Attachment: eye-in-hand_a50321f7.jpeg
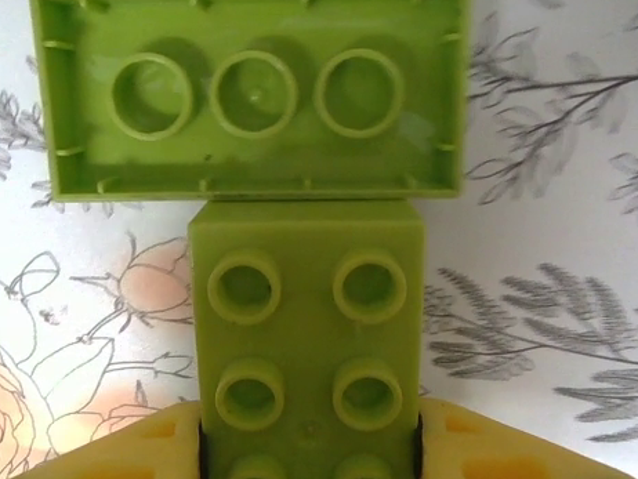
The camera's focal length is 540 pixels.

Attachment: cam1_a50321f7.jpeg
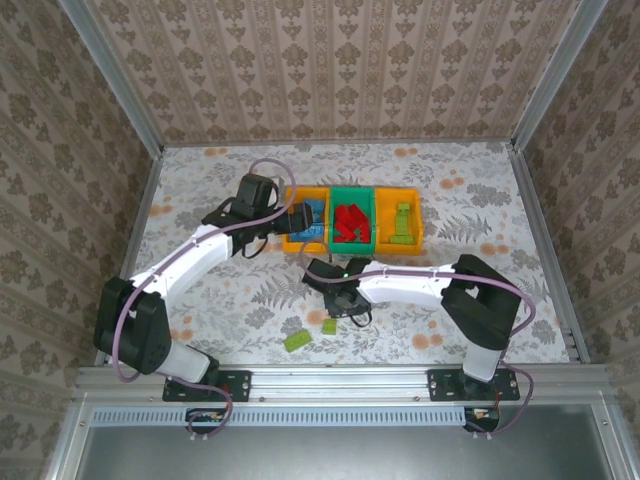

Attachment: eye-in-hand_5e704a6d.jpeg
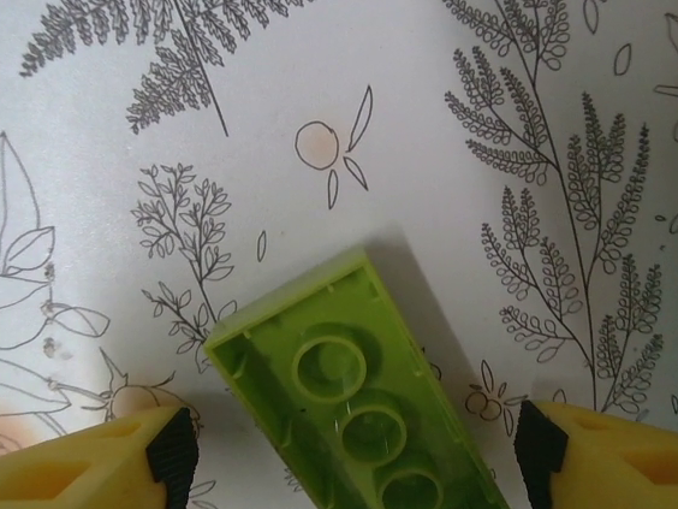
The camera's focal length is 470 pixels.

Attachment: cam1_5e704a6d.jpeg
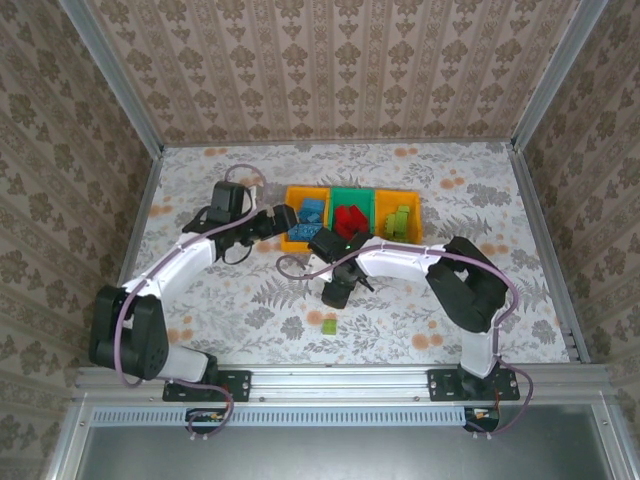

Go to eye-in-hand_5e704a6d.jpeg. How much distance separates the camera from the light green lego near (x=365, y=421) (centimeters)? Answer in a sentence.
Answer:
The camera is 9.1 centimeters from the light green lego near (x=365, y=421).
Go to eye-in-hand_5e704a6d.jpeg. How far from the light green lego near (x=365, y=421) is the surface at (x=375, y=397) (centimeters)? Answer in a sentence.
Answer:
It comes to 0.6 centimeters.
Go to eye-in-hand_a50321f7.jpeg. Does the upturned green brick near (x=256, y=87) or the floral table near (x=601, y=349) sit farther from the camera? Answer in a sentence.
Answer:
It's the floral table.
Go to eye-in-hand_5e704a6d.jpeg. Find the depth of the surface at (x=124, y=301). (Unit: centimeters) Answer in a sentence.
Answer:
The surface at (x=124, y=301) sits about 9.1 centimeters away.
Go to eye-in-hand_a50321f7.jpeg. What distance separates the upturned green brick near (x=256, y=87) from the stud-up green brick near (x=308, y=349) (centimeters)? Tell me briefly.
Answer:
Somewhere around 4.1 centimeters.
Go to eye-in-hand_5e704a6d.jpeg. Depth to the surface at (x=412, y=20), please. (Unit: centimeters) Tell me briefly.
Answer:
About 8.0 centimeters from the camera.
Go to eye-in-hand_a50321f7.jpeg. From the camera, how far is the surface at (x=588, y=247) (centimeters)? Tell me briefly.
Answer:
Close to 10.1 centimeters.
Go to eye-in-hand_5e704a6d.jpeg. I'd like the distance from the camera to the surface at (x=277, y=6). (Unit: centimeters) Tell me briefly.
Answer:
Roughly 7.9 centimeters from the viewpoint.
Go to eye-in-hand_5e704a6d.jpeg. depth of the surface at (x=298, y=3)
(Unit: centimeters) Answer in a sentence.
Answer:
I'd estimate 7.9 centimeters.
